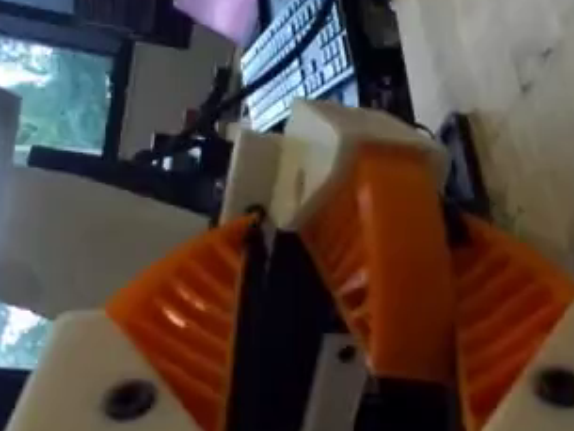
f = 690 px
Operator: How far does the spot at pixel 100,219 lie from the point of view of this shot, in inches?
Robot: It's about 10.5 inches away.
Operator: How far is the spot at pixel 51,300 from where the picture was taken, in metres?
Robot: Estimated at 0.264 metres.
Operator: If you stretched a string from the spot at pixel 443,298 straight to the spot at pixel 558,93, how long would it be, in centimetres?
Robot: Close to 27.1 centimetres.
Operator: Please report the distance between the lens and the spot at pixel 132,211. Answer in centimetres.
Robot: Looks like 26.7 centimetres.
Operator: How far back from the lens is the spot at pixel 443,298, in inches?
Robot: The camera is 6.5 inches from the spot at pixel 443,298.
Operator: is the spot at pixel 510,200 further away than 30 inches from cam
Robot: no
